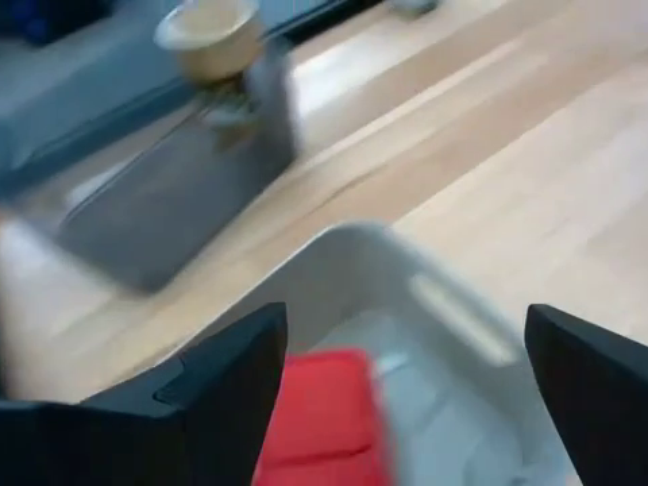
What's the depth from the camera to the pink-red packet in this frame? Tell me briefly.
Looks like 7.6 in.
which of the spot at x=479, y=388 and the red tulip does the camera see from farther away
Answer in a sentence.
I don't see any red tulip in this image.
